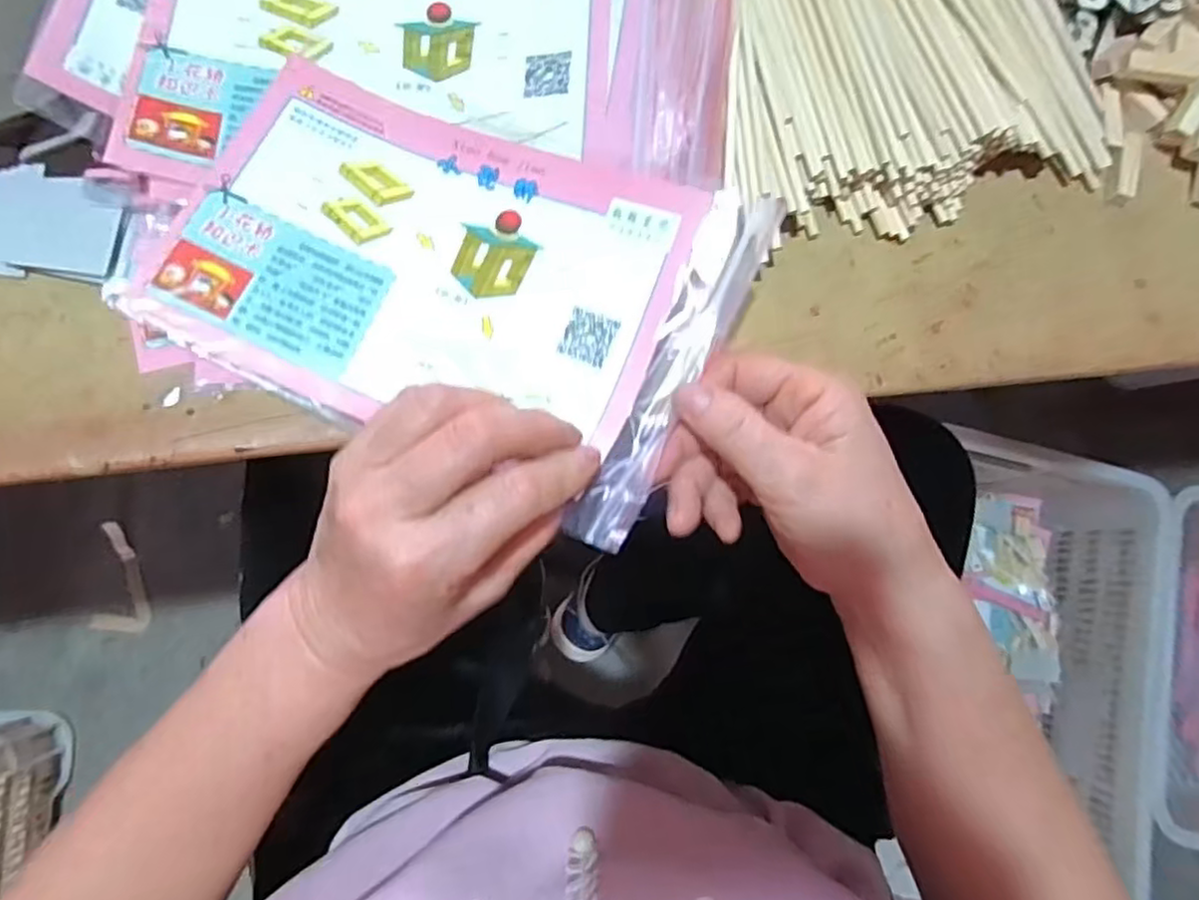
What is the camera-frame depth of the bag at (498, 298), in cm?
28.6
